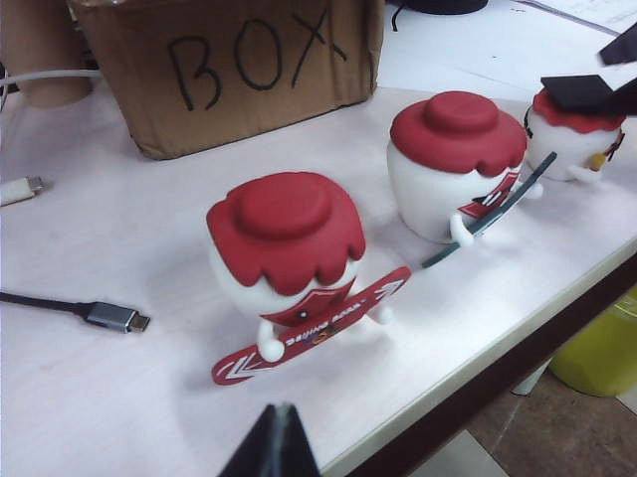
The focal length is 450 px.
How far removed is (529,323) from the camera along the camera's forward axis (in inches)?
8.77

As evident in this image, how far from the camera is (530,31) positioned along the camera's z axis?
45.7cm

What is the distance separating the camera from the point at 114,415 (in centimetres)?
19.2

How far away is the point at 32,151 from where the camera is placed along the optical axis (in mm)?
336

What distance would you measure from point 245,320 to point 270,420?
138 mm

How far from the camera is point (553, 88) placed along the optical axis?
0.264 meters

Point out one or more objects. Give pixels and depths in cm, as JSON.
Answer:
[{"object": "snowboard doll", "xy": [294, 264], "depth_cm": 16.4}]

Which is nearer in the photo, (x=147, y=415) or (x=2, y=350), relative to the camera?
(x=147, y=415)

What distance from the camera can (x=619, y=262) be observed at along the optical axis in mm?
256

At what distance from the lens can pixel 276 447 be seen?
88mm

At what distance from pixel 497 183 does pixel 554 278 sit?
0.065 m

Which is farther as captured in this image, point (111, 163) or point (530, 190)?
point (111, 163)

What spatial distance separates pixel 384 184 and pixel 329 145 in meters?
0.059

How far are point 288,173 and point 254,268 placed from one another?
0.046 meters

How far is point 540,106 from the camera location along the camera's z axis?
0.264 metres

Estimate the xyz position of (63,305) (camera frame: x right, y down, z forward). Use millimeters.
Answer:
(-132, 33, 228)

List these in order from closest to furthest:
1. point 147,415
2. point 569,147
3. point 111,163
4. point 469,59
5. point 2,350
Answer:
point 147,415 < point 2,350 < point 569,147 < point 111,163 < point 469,59

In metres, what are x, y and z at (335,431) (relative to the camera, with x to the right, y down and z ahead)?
(0.004, 0.078, 0.185)
